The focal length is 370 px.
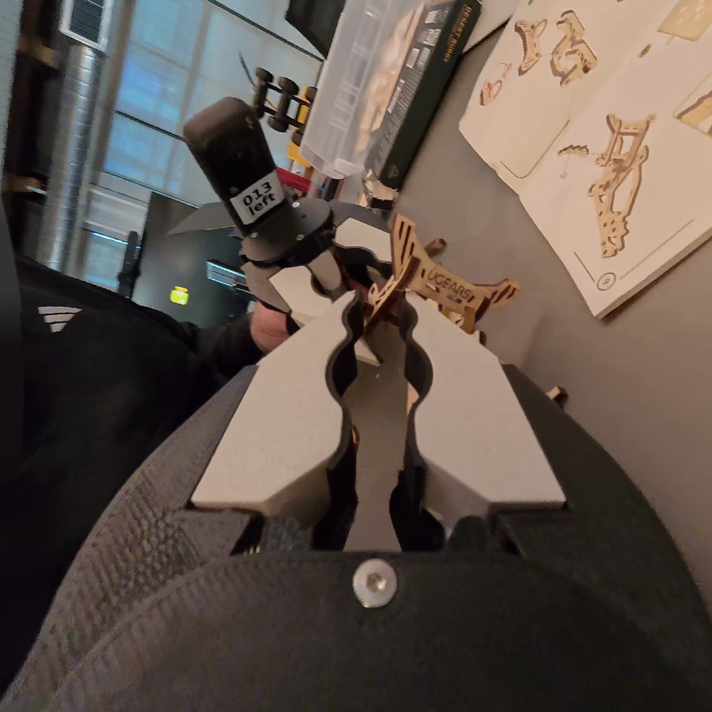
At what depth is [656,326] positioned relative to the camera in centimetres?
9.8

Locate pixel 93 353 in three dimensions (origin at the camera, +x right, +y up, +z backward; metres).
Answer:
(-0.216, 0.004, -0.325)

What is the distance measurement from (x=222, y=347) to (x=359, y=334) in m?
0.293

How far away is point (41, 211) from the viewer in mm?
4140

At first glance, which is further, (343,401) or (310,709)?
(343,401)

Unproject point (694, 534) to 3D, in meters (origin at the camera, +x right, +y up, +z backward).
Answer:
(0.077, -0.040, -0.081)

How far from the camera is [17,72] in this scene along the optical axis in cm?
317.9

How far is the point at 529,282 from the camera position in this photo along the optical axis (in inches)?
5.92

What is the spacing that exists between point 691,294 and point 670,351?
0.053ft

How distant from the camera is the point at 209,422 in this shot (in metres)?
0.082

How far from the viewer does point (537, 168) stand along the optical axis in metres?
0.161

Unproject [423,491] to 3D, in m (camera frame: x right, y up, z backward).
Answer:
(0.014, -0.026, -0.075)

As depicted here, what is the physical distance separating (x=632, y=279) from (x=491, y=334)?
0.067 metres

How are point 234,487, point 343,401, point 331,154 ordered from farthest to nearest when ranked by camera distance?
1. point 331,154
2. point 343,401
3. point 234,487

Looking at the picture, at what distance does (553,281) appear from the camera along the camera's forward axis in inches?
5.42

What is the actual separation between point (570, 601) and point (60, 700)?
6.0 centimetres

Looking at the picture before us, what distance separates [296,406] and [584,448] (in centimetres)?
6.0

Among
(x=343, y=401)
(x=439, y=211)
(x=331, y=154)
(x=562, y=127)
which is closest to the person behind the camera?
(x=562, y=127)

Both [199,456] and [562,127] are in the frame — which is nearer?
[199,456]

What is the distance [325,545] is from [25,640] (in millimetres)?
168

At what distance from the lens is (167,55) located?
4.098 m

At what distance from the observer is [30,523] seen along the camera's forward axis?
264mm

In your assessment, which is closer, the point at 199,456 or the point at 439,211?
the point at 199,456
